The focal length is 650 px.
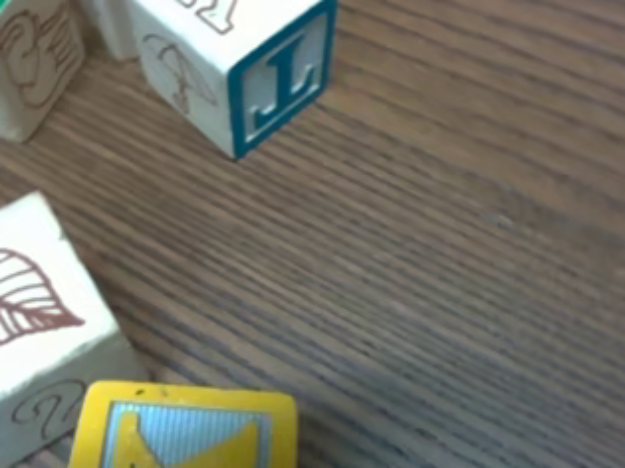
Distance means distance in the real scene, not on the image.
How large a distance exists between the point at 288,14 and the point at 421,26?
0.052 metres

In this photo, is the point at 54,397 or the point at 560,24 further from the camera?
the point at 560,24

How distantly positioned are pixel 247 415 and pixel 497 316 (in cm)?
6.1

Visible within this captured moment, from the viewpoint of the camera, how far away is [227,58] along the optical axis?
0.373 ft

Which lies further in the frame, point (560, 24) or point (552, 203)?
point (560, 24)

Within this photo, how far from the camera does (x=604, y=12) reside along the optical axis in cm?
16.4

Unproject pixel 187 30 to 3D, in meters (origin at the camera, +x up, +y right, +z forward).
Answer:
(0.036, -0.022, 0.115)

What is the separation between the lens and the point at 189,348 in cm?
11.9

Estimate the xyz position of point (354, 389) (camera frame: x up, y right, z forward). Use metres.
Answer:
(-0.029, 0.007, 0.117)

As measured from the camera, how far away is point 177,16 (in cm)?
11.6

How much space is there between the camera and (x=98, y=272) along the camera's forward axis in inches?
4.92

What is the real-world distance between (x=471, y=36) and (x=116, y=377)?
0.114 metres

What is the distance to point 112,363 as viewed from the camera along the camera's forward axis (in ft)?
0.320

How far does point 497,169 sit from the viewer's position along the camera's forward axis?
0.463 ft

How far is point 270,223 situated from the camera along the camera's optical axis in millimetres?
133

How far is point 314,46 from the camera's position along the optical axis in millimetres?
131

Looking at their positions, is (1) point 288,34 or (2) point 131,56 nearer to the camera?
(1) point 288,34

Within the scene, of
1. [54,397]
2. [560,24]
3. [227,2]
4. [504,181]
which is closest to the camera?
[54,397]

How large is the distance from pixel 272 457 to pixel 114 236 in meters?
0.066

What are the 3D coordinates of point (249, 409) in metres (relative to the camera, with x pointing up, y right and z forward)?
(-0.024, -0.009, 0.085)

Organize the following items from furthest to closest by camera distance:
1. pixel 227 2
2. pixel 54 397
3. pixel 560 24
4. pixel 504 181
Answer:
pixel 560 24 > pixel 504 181 > pixel 227 2 > pixel 54 397

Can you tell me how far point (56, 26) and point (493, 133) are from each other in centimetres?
9.6

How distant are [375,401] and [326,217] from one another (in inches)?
1.54
